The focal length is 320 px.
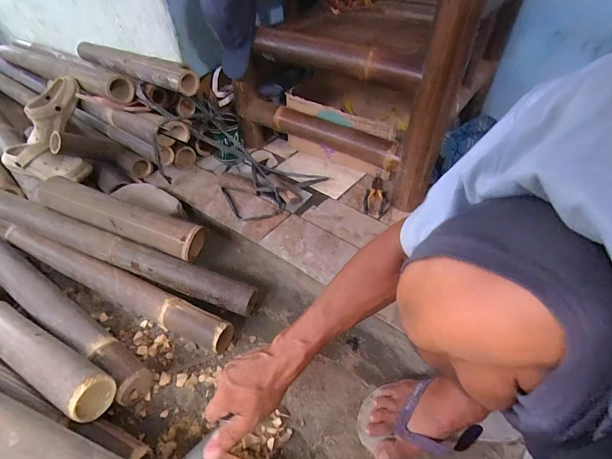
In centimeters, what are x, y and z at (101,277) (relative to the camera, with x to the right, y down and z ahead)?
(-41.7, 9.7, 66.6)

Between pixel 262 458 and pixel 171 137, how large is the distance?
2.443 feet

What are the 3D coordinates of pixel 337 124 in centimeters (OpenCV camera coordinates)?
(8.3, -27.2, 83.5)

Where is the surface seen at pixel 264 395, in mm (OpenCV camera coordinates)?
(-51, 204, 403)

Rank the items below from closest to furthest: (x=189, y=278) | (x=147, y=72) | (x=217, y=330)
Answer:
(x=217, y=330)
(x=189, y=278)
(x=147, y=72)

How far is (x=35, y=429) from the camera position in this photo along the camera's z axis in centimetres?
42.6

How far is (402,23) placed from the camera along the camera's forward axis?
32.44 inches

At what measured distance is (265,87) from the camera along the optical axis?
1009 mm

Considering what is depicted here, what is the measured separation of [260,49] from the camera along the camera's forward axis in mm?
799

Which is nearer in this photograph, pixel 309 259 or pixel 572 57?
pixel 309 259

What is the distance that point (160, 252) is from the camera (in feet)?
2.255

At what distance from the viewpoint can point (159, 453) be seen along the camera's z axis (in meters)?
0.506

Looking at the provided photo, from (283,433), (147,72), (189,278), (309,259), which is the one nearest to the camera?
(283,433)

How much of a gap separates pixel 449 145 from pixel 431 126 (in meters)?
0.332

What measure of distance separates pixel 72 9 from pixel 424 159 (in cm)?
121.9

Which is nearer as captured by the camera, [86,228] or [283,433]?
[283,433]

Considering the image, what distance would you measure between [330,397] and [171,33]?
933 millimetres

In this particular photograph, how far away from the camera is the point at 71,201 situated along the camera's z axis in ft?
2.292

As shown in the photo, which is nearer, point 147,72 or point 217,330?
point 217,330

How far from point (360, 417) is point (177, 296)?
1.339ft

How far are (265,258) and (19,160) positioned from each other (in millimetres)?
659

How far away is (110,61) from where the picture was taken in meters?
0.881

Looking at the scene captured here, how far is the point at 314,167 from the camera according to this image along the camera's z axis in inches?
37.05
